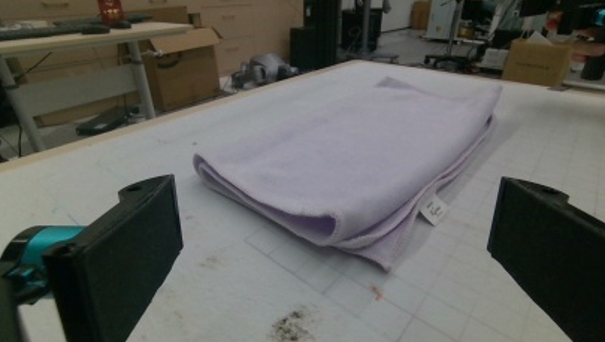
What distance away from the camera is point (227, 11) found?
2711 mm

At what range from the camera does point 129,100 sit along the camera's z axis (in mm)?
2321

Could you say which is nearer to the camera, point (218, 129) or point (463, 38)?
point (218, 129)

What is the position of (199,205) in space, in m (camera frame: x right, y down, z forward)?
(-0.086, 0.029, 0.269)

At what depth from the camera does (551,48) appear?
2450 mm

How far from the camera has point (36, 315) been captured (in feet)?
0.588

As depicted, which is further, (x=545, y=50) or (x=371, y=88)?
(x=545, y=50)

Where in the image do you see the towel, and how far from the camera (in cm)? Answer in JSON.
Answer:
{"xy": [359, 162], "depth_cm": 32.8}

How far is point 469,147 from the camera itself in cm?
35.0

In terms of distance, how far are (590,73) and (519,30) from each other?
3.278 meters

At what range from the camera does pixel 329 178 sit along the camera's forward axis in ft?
0.994

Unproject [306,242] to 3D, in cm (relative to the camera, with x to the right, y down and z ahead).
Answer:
(0.3, 5.1, 22.9)

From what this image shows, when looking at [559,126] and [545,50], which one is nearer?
[559,126]

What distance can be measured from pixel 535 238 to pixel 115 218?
9.6 centimetres

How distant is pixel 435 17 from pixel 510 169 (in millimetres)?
4423

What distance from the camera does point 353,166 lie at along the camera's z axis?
0.321 m

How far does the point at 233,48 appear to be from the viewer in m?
2.883

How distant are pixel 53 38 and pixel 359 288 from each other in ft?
5.103
